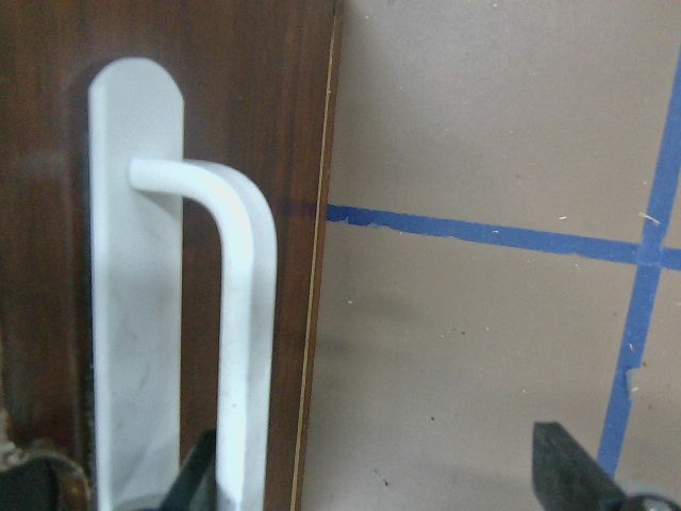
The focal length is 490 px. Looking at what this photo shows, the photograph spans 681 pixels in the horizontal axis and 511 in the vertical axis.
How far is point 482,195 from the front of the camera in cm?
24.4

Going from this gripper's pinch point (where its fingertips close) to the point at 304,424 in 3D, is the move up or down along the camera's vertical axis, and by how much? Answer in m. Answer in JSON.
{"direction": "down", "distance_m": 0.041}

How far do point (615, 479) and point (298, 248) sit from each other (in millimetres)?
195

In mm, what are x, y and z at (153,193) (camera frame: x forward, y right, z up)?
(130, -51, 16)

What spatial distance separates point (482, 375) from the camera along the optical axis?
10.12 inches

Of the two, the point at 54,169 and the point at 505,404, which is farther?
the point at 505,404

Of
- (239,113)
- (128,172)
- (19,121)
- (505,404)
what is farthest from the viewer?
(505,404)

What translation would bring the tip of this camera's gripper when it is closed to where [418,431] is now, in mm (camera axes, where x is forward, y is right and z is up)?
(114, 29, -40)

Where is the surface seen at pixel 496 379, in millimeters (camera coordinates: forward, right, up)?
(255, 78, -66)

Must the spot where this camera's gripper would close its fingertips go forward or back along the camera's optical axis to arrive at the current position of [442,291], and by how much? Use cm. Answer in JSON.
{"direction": "forward", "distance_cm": 9.8}

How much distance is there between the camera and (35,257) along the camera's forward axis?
4.21 inches

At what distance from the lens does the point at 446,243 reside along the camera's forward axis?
25.3cm

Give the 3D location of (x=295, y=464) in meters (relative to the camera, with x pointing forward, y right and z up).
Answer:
(0.284, -0.030, -0.123)

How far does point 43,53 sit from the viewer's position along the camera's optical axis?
100 mm

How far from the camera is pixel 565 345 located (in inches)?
9.52

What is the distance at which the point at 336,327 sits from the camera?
27.9 cm

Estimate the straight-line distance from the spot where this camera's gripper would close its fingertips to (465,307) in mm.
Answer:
112

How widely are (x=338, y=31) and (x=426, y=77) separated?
0.050 metres

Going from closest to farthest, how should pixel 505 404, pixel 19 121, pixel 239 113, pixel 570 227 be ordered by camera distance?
pixel 19 121 → pixel 239 113 → pixel 570 227 → pixel 505 404

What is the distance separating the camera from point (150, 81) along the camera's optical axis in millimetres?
125

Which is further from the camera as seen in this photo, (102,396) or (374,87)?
(374,87)

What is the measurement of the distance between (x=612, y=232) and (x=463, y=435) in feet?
0.425

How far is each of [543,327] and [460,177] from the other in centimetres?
8.5

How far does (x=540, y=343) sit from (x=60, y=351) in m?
0.210

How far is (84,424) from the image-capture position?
4.93 inches

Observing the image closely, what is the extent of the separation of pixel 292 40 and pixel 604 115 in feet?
0.468
